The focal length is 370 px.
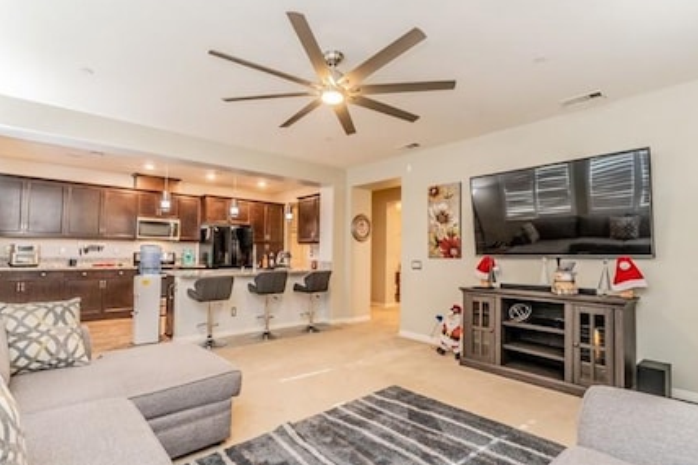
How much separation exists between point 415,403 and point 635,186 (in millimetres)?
2560

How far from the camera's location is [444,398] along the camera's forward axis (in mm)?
2928

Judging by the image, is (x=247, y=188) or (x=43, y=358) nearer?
(x=43, y=358)

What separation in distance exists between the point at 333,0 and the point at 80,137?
3.06 metres

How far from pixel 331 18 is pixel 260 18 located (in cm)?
43

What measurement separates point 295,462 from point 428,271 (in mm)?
3306

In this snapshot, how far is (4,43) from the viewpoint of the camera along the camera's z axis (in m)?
2.55

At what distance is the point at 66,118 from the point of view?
3657mm

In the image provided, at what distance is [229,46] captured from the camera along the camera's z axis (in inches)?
99.6

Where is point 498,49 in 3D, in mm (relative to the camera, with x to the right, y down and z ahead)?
(1017, -1239, 2560)

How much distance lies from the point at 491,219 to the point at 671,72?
1860 mm

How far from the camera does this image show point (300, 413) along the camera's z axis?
2627 mm

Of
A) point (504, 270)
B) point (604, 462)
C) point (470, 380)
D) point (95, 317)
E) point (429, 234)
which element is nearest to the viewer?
point (604, 462)

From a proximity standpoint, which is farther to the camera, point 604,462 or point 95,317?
point 95,317

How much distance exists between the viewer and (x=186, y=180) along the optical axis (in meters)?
7.04

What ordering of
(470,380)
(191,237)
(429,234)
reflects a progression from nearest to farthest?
(470,380)
(429,234)
(191,237)

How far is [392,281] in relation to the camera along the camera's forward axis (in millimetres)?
8125

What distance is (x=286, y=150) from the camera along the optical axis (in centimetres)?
502

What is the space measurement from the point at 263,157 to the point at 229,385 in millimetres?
3480

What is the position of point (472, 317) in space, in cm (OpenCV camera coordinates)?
(127, 88, 384)

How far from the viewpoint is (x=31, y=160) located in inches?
230

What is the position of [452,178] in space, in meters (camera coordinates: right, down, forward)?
(1.30, -0.67, 4.68)

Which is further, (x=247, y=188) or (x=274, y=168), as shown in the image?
(x=247, y=188)
